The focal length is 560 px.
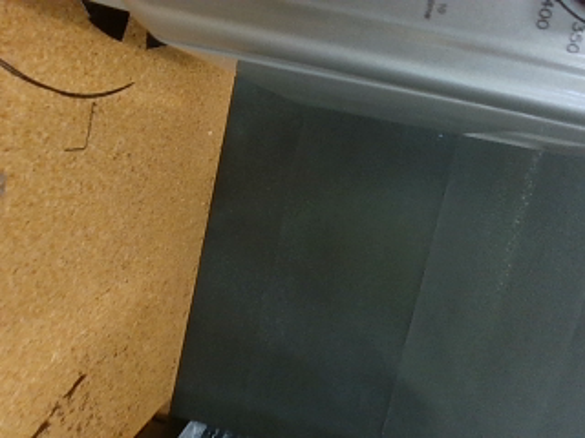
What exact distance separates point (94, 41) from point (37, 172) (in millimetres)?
65

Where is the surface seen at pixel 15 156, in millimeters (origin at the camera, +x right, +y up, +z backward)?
(-109, 23, -215)

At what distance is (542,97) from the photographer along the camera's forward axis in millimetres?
120

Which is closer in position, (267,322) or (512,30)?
(512,30)

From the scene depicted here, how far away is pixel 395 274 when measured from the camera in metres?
0.47

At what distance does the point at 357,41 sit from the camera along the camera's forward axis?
4.62 inches

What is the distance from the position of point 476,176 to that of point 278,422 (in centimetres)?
28.1

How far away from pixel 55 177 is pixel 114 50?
7.0 centimetres

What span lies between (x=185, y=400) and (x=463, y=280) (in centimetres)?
27.7

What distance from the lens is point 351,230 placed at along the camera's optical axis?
47.7cm

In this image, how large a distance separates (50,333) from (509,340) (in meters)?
0.35

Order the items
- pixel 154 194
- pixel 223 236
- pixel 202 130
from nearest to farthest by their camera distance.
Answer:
pixel 154 194
pixel 202 130
pixel 223 236

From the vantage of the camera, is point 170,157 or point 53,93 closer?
point 53,93

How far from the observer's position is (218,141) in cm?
47.7

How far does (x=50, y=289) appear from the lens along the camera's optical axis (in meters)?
0.26

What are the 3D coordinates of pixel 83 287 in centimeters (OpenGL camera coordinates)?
(-11.5, -3.7, -29.6)

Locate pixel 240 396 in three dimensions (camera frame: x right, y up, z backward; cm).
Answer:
(-5.6, -16.6, -51.7)

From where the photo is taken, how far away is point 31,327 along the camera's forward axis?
0.26m

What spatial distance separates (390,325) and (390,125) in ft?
0.56

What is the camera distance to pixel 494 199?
0.45 m

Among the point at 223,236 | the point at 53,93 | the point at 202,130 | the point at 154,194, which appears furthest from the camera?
the point at 223,236

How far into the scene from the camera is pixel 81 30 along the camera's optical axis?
23.9 cm

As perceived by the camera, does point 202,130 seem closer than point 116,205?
No
